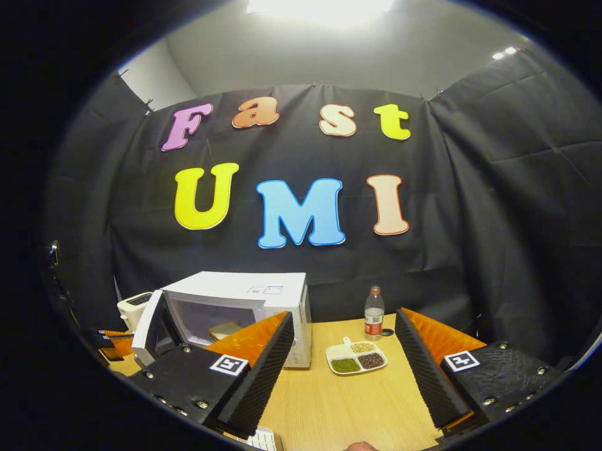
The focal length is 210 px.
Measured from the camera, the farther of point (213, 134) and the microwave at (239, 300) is point (213, 134).
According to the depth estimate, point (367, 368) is 38.5 cm from the camera.
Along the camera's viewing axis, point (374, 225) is 81.0 cm out.
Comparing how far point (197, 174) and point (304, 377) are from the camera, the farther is point (197, 174).
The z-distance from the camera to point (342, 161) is 83.3 cm.
